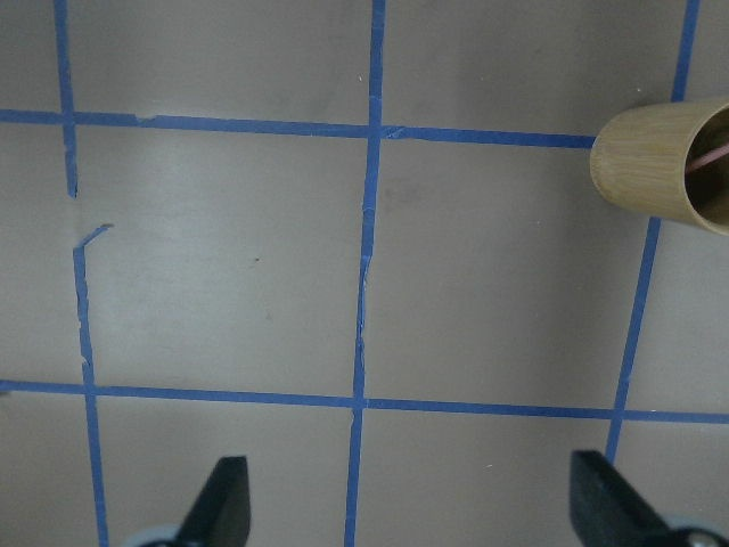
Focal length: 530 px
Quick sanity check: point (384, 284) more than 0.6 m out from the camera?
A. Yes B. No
B
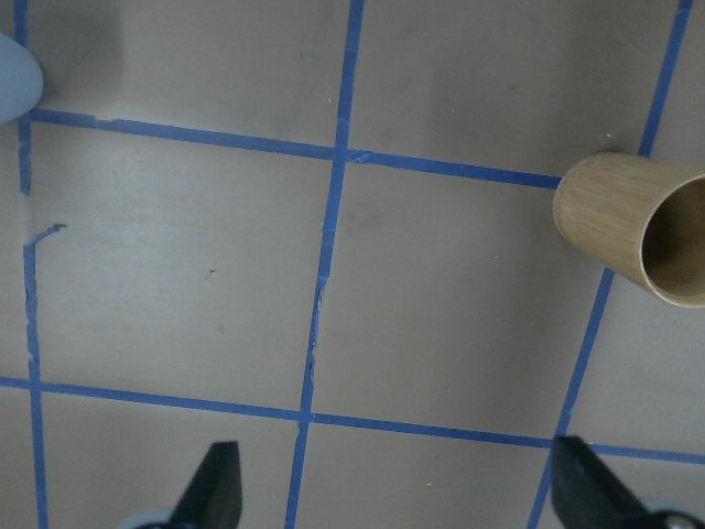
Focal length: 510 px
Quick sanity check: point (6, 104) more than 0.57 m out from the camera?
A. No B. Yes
A
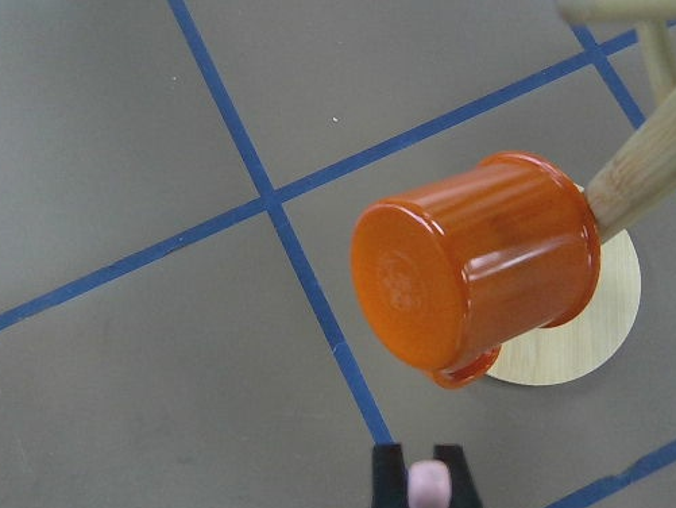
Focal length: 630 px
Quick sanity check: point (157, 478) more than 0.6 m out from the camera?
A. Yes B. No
B
